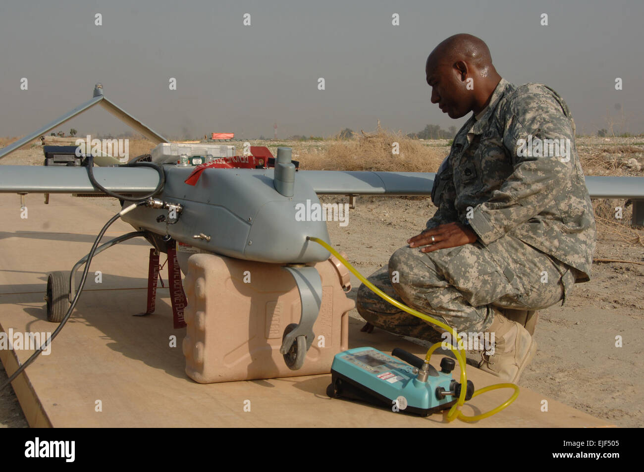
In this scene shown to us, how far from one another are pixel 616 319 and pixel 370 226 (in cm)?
678

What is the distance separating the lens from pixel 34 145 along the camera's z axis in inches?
1078

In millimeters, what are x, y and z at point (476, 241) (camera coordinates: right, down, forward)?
(964, 34, 3703)

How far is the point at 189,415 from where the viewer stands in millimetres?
2912

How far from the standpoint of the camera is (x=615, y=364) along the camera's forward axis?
4.32m

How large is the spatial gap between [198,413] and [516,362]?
2170 millimetres

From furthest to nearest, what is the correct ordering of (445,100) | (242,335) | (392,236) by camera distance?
(392,236) > (445,100) > (242,335)

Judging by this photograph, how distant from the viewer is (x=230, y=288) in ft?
10.9

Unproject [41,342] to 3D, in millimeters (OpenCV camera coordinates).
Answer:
(-1916, 732, 4066)

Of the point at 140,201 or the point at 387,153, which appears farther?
the point at 387,153

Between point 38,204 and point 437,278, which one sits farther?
point 38,204

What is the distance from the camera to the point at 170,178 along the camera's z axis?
4129 mm

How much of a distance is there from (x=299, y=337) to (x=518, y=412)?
1.21m

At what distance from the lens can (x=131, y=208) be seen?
13.3 ft

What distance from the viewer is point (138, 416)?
2902 mm

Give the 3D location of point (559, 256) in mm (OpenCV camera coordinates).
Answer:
(1496, 131, 3752)

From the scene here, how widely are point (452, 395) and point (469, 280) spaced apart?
85cm

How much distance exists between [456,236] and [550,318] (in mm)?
2543

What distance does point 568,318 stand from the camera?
5.59 m

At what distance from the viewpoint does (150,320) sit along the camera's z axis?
4.84m

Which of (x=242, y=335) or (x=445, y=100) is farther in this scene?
(x=445, y=100)

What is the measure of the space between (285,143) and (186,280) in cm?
3082

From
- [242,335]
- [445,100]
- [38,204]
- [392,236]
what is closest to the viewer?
[242,335]
